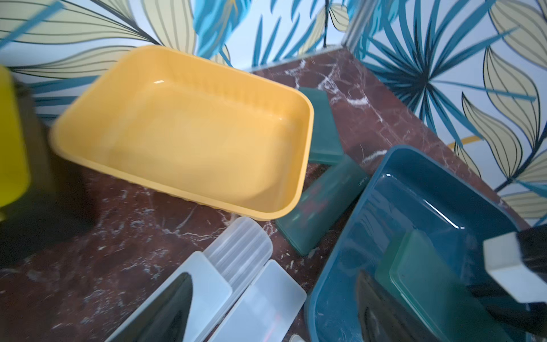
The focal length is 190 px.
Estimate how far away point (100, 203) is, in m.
0.291
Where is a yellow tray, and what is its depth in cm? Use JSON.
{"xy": [179, 124], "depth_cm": 37.1}
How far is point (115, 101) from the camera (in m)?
0.336
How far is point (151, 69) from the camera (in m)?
0.373
